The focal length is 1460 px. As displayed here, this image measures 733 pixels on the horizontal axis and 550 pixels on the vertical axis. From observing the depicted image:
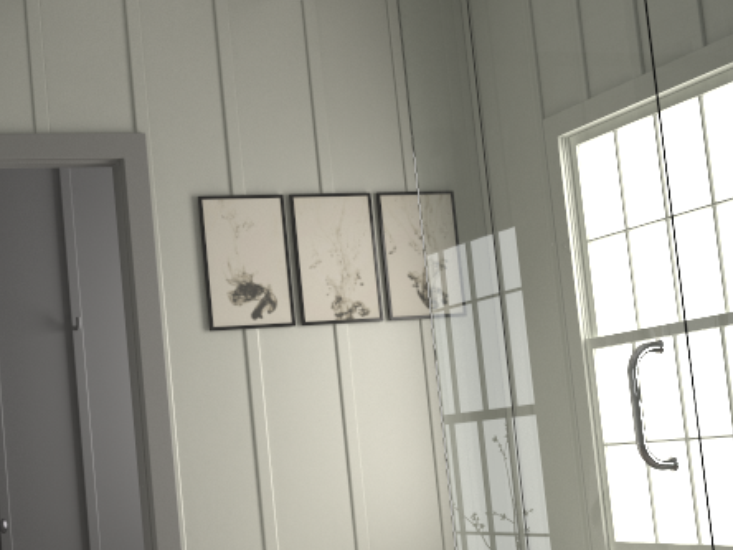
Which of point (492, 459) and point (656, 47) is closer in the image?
point (656, 47)

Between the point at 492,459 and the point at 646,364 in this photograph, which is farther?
the point at 492,459

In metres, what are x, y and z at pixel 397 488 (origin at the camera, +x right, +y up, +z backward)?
(0.10, -0.75, -5.12)

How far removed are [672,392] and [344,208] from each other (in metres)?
2.69

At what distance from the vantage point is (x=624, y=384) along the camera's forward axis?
271 cm

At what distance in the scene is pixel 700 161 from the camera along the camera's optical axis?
2498mm

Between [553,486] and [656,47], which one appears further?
[553,486]

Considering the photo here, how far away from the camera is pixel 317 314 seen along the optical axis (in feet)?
16.6

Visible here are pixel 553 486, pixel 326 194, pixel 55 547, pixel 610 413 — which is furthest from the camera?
pixel 55 547

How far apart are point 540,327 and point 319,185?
7.56ft

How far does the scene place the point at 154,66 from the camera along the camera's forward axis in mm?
4956

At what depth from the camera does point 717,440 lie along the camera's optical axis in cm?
249

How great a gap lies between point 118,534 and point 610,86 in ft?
12.6

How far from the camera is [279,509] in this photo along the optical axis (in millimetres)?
4916

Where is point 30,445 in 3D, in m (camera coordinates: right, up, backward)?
(-1.38, -0.70, -5.88)

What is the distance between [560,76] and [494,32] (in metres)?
0.26

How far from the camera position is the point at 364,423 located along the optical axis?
5099 millimetres

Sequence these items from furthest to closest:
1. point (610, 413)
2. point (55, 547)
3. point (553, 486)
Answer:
point (55, 547), point (553, 486), point (610, 413)

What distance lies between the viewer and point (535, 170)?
2.95 m

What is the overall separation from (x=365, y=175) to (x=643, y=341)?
2678mm

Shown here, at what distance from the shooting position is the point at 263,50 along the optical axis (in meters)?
5.15

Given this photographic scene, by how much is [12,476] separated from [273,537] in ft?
4.83

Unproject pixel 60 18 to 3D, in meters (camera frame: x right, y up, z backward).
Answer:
(-1.02, 0.86, -4.84)
